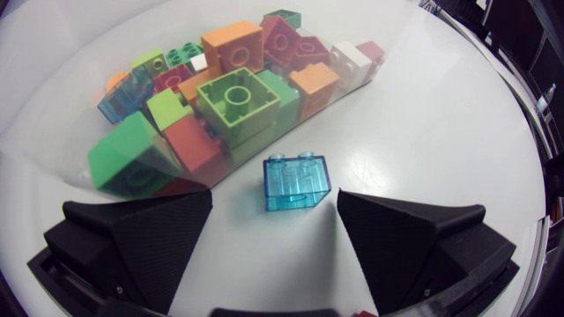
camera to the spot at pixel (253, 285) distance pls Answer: It's roughly 0.090m from the lens.
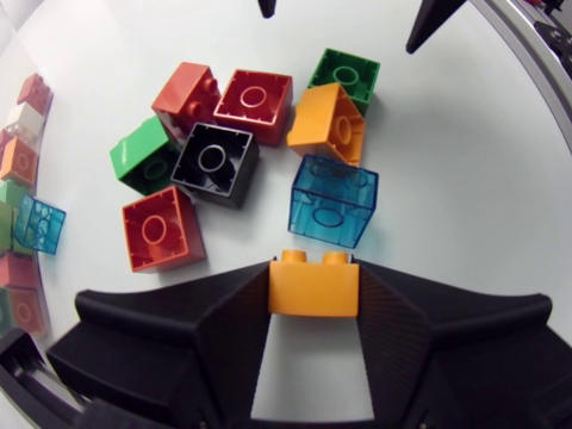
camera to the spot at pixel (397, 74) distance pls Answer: It's roughly 0.147m from the lens.
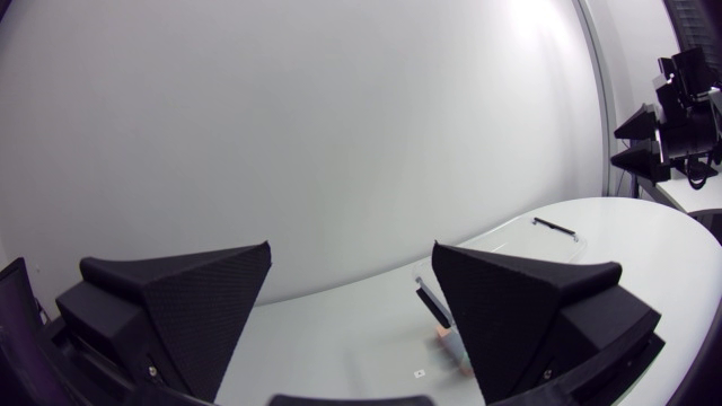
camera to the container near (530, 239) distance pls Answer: It's roughly 0.422m from the lens.
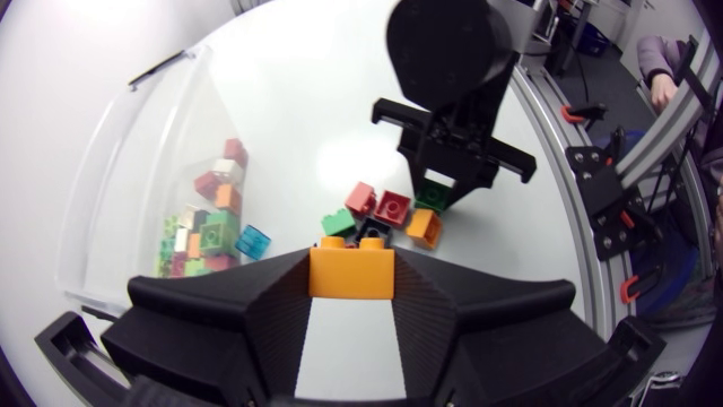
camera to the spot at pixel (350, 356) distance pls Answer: It's roughly 0.220m from the lens.
